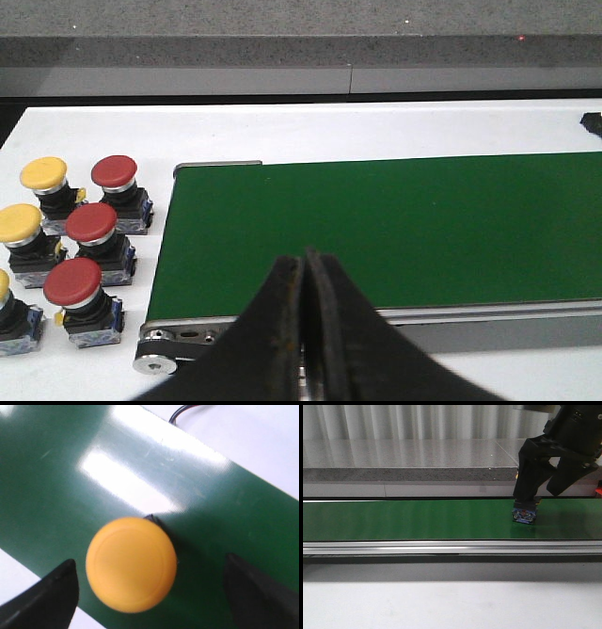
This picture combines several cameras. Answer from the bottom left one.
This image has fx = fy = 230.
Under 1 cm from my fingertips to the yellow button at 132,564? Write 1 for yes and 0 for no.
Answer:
0
